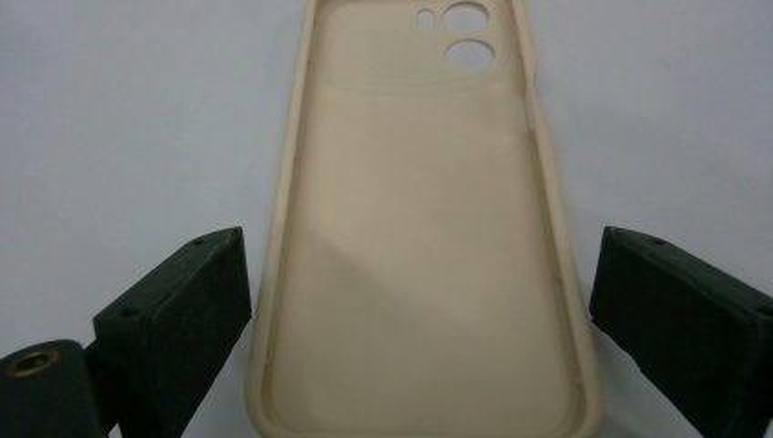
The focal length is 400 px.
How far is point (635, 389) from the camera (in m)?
0.096
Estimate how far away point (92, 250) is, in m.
0.151
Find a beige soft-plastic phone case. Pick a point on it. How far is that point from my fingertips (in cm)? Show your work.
Where the fingertips would meet: pixel (416, 241), depth ~ 11.2 cm
Beige soft-plastic phone case: pixel (423, 239), depth ~ 13.4 cm
Ahead = object depth - fingertip depth = 13.4 - 11.2 = 2.2 cm
Right of the fingertips ~ 0.4 cm
Down from the fingertips ~ 0.1 cm
Total distance = sqrt(ahead**2 + right**2 + down**2) = sqrt(2.2**2 + 0.4**2 + 0.1**2) = 2.2 cm
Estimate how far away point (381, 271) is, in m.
0.127
